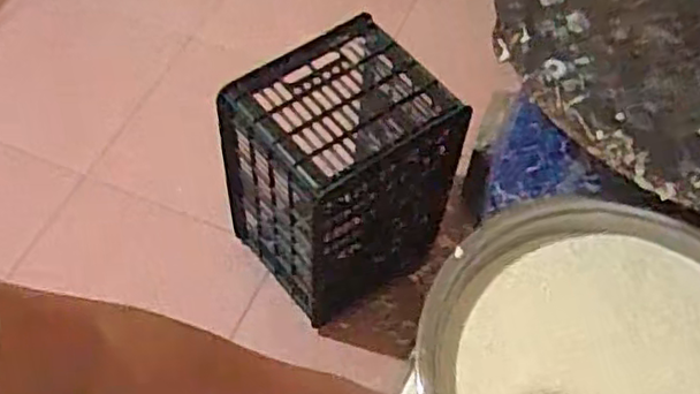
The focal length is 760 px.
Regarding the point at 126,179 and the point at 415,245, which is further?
the point at 126,179

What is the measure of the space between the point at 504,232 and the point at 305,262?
61.9 centimetres

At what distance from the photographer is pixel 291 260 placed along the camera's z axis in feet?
4.71

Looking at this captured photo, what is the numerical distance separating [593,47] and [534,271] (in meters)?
0.27

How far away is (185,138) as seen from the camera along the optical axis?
70.13 inches

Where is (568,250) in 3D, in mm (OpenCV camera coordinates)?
(243, 60, 858)

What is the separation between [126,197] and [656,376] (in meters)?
1.24

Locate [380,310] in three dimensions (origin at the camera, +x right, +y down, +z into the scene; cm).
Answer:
(6.2, 23.2, 154.6)

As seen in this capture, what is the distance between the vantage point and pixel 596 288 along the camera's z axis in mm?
838

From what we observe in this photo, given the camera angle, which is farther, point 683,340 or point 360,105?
point 360,105

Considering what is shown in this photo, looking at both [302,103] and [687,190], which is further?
[302,103]

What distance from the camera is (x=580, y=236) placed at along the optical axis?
866 millimetres

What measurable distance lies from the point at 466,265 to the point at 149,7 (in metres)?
1.54

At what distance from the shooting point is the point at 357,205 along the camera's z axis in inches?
51.56

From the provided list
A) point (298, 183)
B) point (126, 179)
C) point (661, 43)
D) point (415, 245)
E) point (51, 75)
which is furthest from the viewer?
point (51, 75)

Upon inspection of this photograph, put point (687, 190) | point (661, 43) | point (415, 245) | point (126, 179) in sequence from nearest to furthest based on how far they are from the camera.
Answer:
point (687, 190), point (661, 43), point (415, 245), point (126, 179)

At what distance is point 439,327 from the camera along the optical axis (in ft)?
2.54

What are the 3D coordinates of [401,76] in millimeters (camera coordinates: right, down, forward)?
(87, -206, 1302)

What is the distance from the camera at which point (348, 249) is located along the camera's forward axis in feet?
4.58

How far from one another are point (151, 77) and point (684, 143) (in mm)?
1361

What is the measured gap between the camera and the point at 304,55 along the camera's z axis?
4.206 ft

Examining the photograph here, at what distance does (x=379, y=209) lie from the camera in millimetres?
1358

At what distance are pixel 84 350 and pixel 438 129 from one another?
3.180ft
